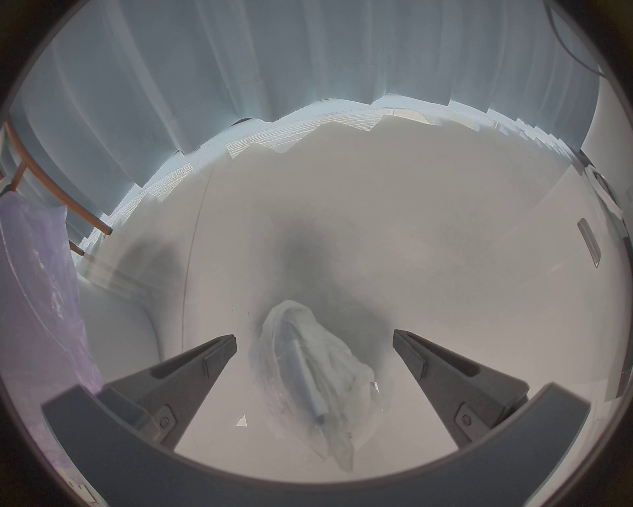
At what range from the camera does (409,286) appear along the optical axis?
5.40 inches

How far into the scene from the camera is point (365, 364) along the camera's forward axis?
0.114 meters

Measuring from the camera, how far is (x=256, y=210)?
0.202 meters

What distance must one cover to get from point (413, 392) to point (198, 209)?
329mm

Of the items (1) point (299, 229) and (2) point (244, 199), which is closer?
(1) point (299, 229)

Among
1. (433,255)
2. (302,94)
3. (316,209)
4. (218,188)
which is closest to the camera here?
(433,255)

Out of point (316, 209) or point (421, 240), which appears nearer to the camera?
point (421, 240)

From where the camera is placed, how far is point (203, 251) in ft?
0.616

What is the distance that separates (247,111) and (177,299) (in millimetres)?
382

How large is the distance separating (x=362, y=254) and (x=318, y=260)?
4.2 cm

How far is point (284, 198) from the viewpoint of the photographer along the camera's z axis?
0.205m

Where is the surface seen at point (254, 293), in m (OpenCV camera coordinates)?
(-0.059, 0.039, 0.157)

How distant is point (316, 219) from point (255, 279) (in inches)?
3.48

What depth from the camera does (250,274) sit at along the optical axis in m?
0.166

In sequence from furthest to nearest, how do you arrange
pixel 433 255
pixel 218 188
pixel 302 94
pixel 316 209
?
1. pixel 302 94
2. pixel 218 188
3. pixel 316 209
4. pixel 433 255

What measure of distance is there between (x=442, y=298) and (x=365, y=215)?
0.366ft

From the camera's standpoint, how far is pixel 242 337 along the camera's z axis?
0.454 ft

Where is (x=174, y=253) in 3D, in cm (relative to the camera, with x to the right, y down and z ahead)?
(-19.4, 0.0, 19.4)

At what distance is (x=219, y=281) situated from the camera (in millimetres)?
167

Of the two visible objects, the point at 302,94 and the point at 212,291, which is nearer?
the point at 212,291

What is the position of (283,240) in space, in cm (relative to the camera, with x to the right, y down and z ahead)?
(-3.4, -1.4, 17.8)

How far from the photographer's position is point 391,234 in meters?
0.163
